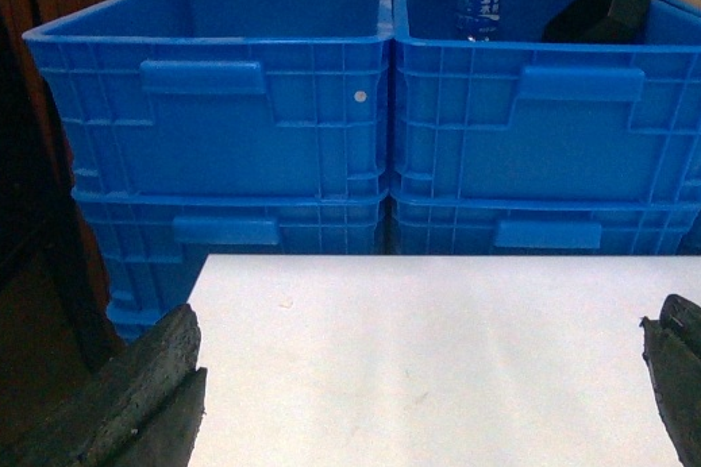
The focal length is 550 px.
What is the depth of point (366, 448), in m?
0.360
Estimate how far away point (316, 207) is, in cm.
53.6
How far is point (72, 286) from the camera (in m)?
1.055
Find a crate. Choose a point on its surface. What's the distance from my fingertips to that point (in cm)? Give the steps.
Where the fingertips would meet: at (430, 325), depth ≈ 10.0 cm
Crate: at (199, 84), depth ≈ 45.5 cm
Forward = object depth - fingertip depth = 45.5 - 10.0 = 35.5 cm
Right of the fingertips ≈ -16.2 cm
Down from the fingertips ≈ -12.1 cm
Distance = √(forward² + right² + down²) = √(35.5² + (-16.2)² + (-12.1)²) = 40.9 cm
